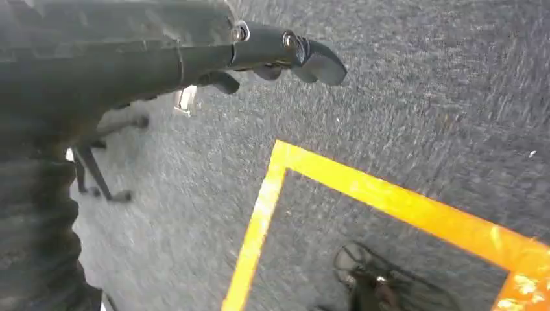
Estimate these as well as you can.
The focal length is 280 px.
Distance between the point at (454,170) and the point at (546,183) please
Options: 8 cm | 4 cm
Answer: 8 cm
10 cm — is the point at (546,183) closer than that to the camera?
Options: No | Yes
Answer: No
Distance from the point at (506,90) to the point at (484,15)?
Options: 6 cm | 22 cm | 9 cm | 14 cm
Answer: 9 cm
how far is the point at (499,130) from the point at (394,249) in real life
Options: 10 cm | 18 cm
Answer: 18 cm
